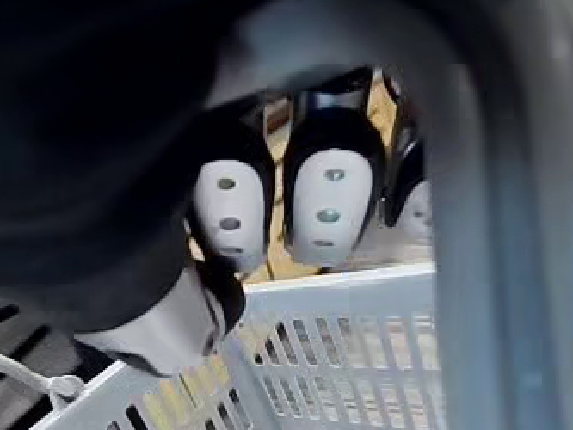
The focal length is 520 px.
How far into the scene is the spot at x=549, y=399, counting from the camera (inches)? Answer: 1.9 inches from the camera.
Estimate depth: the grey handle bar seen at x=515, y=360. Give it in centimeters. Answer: Estimated at 5.0 centimeters.
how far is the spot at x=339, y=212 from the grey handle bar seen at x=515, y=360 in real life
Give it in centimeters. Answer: Close to 5.3 centimeters.
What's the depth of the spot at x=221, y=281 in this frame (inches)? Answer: Roughly 4.1 inches.
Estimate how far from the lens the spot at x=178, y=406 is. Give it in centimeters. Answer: It's 29.9 centimeters away.
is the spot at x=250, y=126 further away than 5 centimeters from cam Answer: Yes.
